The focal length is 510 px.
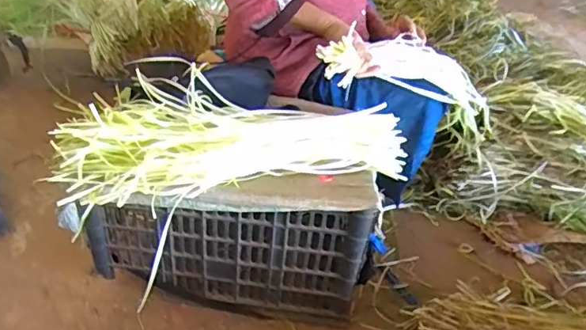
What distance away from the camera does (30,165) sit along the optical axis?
1.280 m

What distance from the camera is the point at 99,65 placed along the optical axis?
57.80 inches

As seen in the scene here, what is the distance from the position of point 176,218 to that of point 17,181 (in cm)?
62.5

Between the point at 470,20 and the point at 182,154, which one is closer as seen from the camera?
the point at 182,154

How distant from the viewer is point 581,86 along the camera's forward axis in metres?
1.556

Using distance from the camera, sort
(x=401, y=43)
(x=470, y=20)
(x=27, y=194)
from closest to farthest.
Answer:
(x=401, y=43), (x=27, y=194), (x=470, y=20)

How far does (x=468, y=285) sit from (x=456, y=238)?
10.67 inches

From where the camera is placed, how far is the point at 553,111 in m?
1.326

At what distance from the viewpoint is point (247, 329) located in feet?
3.109

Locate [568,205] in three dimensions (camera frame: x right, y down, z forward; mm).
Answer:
(646, 98, 1263)

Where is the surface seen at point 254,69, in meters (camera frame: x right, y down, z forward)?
(-0.077, -0.185, 1.007)

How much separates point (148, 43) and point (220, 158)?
750mm

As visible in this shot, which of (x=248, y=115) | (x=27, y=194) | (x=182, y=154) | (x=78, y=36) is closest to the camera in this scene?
(x=182, y=154)

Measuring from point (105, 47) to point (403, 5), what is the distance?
1.550 metres

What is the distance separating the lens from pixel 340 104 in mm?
1107

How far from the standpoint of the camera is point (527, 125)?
1.348 metres

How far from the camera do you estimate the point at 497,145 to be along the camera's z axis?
129.7 centimetres

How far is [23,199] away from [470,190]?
43.11 inches

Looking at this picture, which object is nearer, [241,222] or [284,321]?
[241,222]

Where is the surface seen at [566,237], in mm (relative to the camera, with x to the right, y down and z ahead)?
(633, 170, 1243)

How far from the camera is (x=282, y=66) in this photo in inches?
45.40

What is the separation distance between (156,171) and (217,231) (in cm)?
15.6

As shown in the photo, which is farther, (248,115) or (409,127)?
(409,127)
